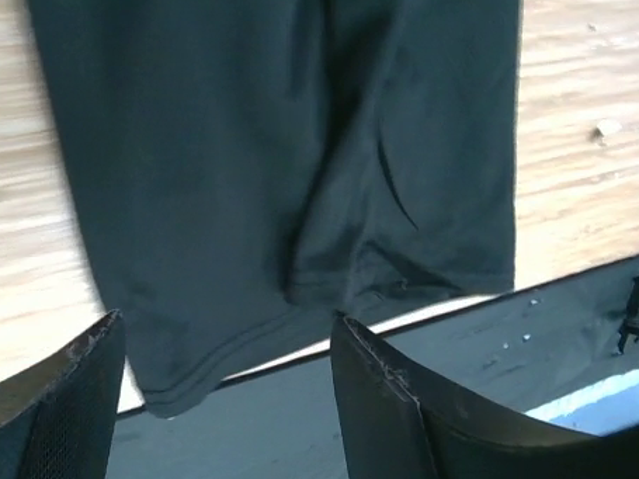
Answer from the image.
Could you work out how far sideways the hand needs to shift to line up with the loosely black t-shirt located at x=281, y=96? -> 1.9 cm right
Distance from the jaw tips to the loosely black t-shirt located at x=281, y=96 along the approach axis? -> 10.4 cm
